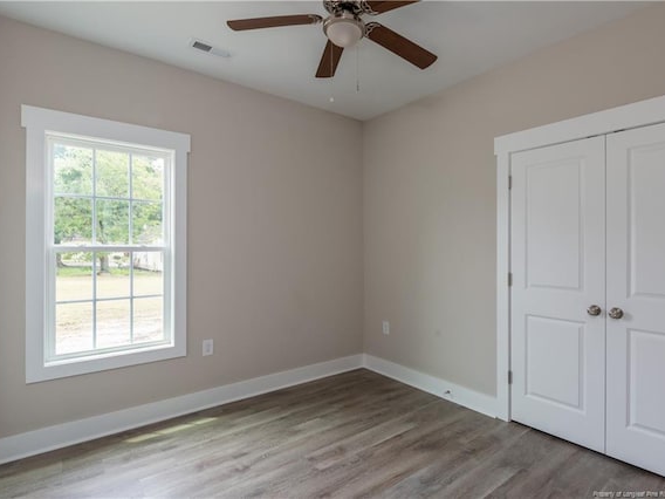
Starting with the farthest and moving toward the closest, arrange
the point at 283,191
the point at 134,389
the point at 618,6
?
the point at 283,191 → the point at 134,389 → the point at 618,6

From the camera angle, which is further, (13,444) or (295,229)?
(295,229)

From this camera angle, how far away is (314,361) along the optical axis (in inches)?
155

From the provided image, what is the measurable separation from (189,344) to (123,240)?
0.96 meters

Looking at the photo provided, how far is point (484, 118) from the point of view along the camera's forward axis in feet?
10.1

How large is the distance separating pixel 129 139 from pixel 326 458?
262 centimetres

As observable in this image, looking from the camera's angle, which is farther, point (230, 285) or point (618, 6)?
point (230, 285)

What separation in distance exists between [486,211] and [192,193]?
241cm

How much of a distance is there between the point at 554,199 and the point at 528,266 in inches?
20.3

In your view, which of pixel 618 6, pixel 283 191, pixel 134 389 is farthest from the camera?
pixel 283 191

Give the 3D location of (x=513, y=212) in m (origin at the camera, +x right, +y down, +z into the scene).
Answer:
(1.39, -0.28, 2.90)

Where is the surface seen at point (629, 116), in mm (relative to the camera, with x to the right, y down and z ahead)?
(1824, -816, 2300)

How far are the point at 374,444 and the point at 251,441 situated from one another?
846 millimetres

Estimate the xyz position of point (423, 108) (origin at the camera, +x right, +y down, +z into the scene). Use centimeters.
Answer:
(86, -134, 361)

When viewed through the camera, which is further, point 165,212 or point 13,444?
point 165,212

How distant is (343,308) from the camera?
13.7ft

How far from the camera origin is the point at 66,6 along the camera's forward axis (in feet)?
7.71

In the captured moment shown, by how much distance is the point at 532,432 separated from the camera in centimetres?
273

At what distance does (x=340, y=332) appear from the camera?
4144 millimetres

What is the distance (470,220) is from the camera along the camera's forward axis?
10.6 ft

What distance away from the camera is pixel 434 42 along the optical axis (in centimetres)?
265

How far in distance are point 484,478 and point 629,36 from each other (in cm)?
281

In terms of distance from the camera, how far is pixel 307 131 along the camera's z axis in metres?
3.86
